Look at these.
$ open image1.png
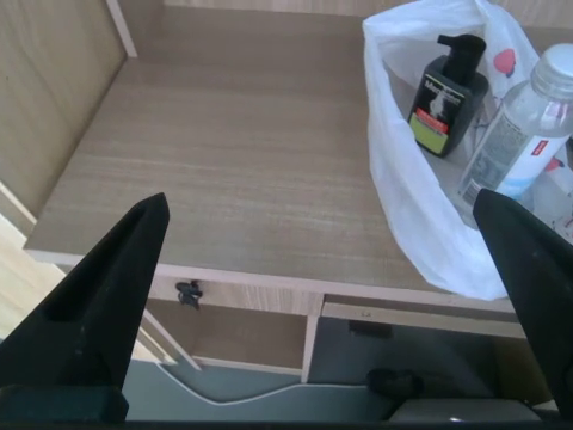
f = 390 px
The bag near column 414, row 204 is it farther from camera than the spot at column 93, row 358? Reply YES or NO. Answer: YES.
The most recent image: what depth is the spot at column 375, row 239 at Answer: 42.2 cm.
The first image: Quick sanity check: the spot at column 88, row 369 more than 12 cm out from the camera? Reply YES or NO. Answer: NO.
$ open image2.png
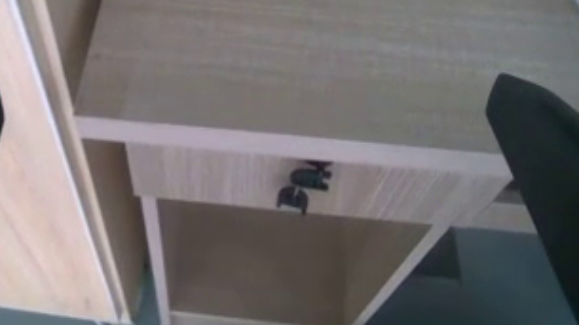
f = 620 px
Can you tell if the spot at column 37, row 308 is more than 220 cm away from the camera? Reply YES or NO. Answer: NO.
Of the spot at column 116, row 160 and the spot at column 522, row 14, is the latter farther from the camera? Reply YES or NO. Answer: NO.
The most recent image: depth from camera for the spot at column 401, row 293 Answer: 116.7 cm.
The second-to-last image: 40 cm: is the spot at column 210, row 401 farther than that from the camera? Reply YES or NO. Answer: YES.
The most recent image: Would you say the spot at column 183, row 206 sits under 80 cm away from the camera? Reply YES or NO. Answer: NO.
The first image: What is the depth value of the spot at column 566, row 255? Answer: 9.6 cm.
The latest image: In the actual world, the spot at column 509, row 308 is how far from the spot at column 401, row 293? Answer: 18.8 cm.
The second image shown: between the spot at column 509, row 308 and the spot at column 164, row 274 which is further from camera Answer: The spot at column 509, row 308.
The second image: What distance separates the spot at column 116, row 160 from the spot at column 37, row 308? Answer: 41.1 cm.
